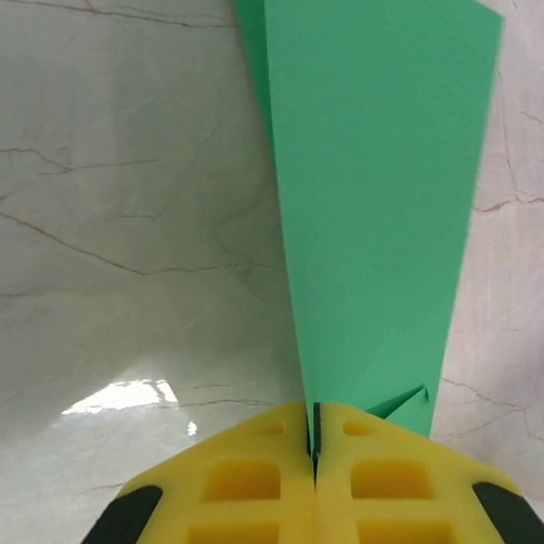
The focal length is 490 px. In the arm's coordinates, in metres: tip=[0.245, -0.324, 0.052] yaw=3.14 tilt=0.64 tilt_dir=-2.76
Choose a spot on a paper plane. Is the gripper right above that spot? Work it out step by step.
Paper plane: at (375, 193)
Going straight down, the gripper lands at: (235, 363)
Gap right in the picture ≈ 0.042 m
Gap up in the picture ≈ 0.039 m
Picture right, in the arm's axes = (cos(yaw), sin(yaw)) = (cos(3.14), sin(3.14)) = (-1.000, 0.002)
Picture up, in the arm's axes = (-sin(yaw), cos(yaw)) = (-0.002, -1.000)
Move = gap right * picture right + gap up * picture up = 0.042 * (-1.000, 0.002) + 0.039 * (-0.002, -1.000) = (-0.042, -0.039) m
Target = tip + move = (0.245, -0.324) + (-0.042, -0.039) = (0.203, -0.363) m
Length of the move = sqrt((-0.042)^2 + (-0.039)^2) = 0.057 m
Lined up (within 0.02 m)? 0.057 >= 0.02, so no
